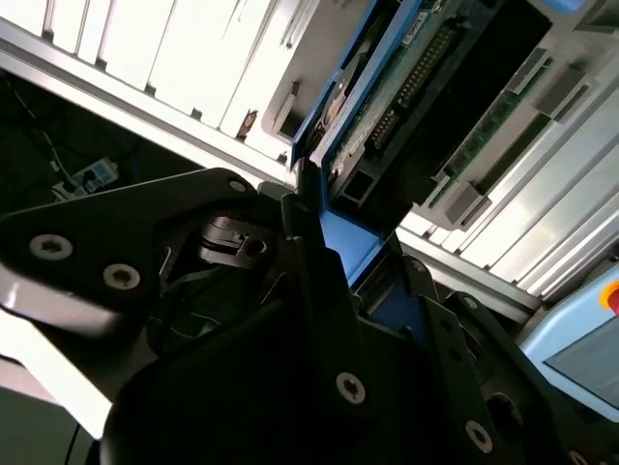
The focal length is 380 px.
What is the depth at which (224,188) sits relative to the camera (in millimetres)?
106

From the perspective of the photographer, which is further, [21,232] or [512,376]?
[512,376]

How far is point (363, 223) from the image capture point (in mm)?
134

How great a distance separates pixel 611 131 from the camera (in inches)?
12.68

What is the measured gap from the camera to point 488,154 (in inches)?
12.62

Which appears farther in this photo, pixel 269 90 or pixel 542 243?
pixel 542 243

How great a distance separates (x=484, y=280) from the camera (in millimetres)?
406

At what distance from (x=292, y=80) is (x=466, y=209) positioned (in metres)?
0.181

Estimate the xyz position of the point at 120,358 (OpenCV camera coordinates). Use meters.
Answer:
(-0.033, 0.022, 0.066)

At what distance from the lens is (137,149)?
3.955 feet

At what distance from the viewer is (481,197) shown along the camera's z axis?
321 millimetres

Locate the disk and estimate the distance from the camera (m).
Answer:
(397,96), 0.121 m

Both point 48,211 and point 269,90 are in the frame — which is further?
point 269,90

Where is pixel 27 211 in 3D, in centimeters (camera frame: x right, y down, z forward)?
(-5.2, -0.3, 7.1)

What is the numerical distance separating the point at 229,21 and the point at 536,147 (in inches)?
10.78

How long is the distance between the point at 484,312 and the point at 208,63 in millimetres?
272

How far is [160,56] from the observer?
29.5 centimetres

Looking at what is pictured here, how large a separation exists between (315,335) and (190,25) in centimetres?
28.7
